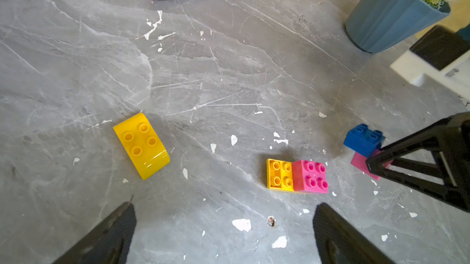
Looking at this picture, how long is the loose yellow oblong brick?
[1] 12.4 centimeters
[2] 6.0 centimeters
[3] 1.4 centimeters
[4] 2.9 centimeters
2
